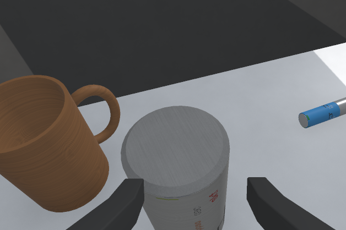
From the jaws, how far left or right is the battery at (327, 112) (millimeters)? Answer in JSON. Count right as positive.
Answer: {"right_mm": 150}
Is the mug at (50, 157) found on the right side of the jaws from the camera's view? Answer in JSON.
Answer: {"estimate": false}
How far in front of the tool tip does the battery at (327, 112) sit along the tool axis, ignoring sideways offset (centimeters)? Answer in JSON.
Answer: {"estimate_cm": 16.6}
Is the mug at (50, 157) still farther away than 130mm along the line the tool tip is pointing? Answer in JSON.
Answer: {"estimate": false}
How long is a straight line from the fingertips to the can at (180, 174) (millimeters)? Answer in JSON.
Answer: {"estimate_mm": 13}
